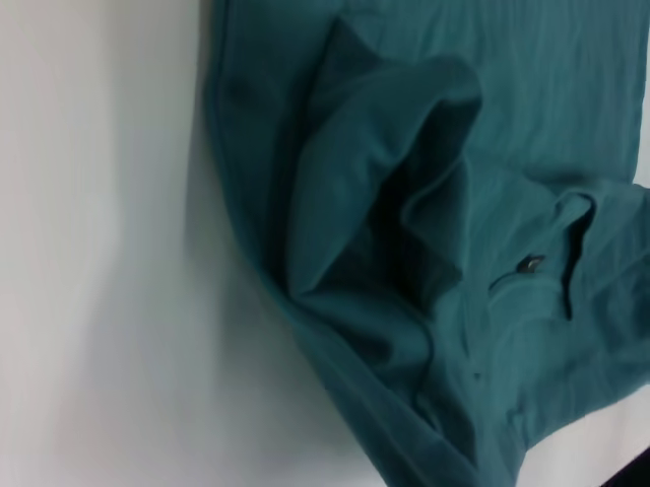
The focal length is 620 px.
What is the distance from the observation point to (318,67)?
23.8 cm

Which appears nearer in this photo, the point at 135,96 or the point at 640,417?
the point at 135,96

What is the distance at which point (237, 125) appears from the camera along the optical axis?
8.41 inches

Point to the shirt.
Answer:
(386, 203)

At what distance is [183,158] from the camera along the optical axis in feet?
0.655

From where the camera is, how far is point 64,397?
175 millimetres

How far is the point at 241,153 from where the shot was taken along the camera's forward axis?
0.215m

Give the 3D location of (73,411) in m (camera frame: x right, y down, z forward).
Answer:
(-0.069, 0.047, 0.177)

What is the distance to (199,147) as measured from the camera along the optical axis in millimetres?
204

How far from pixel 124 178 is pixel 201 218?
3.2 cm

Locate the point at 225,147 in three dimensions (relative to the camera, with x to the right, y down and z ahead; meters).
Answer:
(-0.031, -0.034, 0.210)

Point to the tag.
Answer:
(528, 264)

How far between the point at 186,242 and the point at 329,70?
0.089 m

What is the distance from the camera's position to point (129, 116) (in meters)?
0.183

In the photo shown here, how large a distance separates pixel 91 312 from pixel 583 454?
49.8 cm

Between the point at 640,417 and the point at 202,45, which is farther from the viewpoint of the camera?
the point at 640,417

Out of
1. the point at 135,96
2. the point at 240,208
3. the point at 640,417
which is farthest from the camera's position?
the point at 640,417

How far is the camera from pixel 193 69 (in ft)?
0.657

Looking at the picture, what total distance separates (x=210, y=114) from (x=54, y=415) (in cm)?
10.4
